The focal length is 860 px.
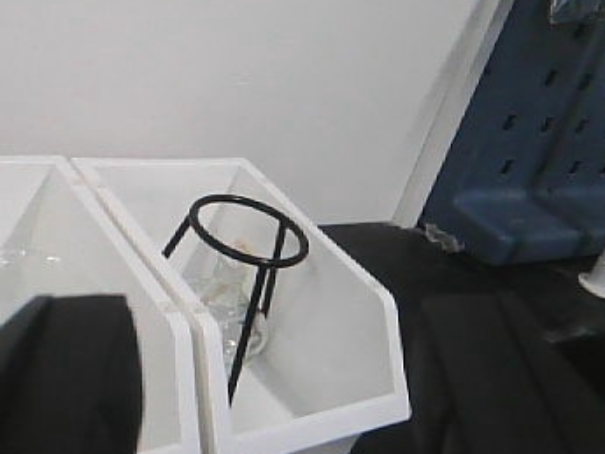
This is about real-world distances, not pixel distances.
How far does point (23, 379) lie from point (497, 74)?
82.3 cm

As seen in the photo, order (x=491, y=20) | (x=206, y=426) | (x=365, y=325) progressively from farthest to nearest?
(x=491, y=20), (x=365, y=325), (x=206, y=426)

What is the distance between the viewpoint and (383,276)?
0.839m

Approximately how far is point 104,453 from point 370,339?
47.7 cm

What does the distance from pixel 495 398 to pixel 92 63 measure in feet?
1.851

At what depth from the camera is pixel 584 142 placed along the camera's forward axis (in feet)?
3.401

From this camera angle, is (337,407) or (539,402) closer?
(539,402)

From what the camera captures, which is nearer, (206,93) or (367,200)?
(206,93)

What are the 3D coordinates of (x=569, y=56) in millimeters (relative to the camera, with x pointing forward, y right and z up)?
(922, 282, 181)

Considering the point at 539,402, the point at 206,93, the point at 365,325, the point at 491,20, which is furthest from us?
the point at 491,20

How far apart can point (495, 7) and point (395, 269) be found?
27.4 cm

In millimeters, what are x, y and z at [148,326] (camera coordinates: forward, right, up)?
(474, -85, -54)

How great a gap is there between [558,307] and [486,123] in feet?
0.656

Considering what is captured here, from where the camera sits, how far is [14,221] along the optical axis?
0.568 m

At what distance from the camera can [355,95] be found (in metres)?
0.807

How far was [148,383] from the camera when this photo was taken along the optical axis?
0.472m

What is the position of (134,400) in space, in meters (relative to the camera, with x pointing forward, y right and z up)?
(0.115, -0.022, -0.022)

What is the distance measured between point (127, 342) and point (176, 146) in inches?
24.14

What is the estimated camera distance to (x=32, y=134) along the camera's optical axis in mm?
626

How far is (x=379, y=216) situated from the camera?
937 millimetres

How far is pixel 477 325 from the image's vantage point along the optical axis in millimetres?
120

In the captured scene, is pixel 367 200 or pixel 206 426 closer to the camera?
pixel 206 426

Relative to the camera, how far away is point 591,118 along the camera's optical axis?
3.326 feet
